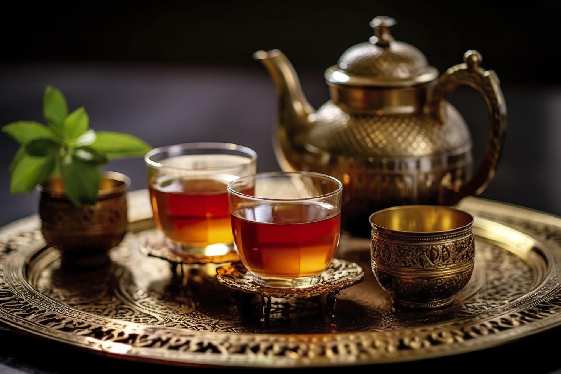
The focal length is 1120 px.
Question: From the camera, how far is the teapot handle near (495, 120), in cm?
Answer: 87.4 cm

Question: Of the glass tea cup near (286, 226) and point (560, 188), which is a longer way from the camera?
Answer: point (560, 188)

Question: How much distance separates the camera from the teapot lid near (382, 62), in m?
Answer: 0.887 m

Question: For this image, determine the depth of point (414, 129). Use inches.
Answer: 34.9 in

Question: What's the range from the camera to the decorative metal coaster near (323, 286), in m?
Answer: 0.774 m

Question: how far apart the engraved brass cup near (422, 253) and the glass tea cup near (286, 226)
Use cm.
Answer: 9.5 cm

